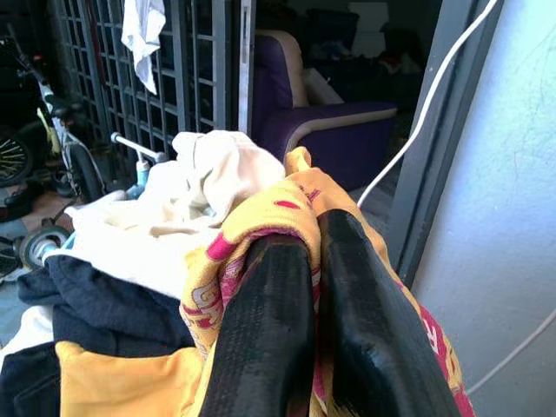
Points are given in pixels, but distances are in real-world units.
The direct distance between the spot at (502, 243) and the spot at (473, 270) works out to 85 mm.
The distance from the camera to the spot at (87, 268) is 250 mm.
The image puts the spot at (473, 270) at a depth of 731 mm.
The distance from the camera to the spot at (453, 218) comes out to 735 mm.
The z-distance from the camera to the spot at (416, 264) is 809 mm.
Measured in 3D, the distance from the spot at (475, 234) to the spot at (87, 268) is 708 mm.
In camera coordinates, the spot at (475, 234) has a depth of 712 mm.
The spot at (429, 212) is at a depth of 736 mm.
